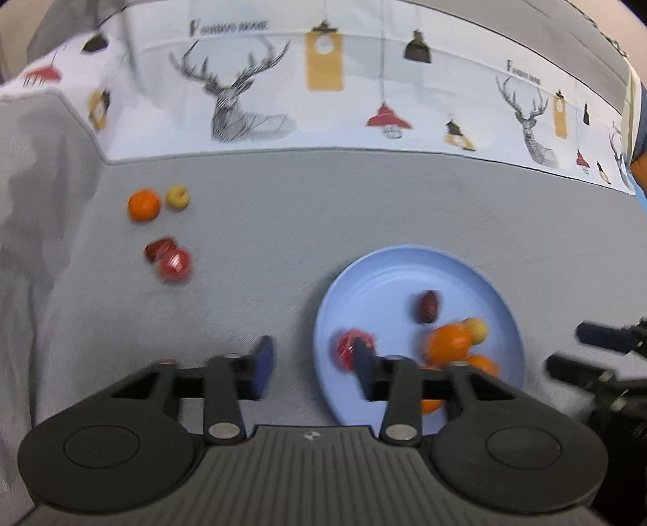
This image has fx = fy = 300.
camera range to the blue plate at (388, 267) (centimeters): 27.7
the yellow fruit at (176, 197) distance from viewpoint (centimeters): 29.3
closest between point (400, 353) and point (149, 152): point (400, 353)
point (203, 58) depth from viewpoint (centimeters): 36.7
